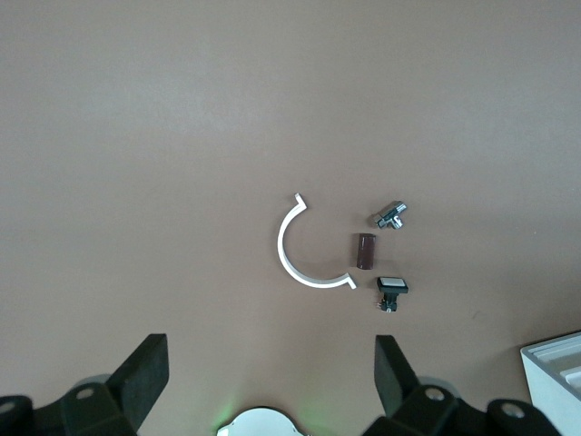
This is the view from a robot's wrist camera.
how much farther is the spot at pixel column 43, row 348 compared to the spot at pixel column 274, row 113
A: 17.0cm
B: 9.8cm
B: 9.8cm
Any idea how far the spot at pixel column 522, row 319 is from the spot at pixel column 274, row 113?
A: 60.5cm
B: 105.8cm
A: 60.5cm
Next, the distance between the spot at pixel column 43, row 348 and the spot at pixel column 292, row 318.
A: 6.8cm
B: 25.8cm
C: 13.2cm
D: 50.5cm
D: 50.5cm
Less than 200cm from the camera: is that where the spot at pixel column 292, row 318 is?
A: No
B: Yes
B: Yes
